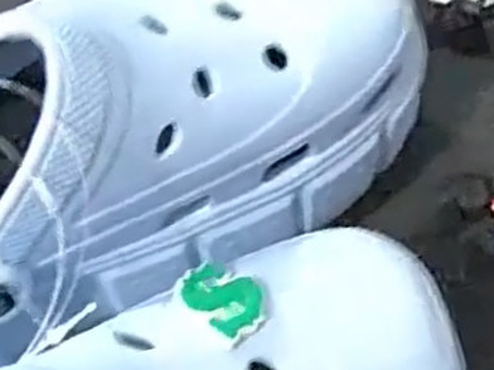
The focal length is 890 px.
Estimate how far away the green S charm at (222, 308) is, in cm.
24.4
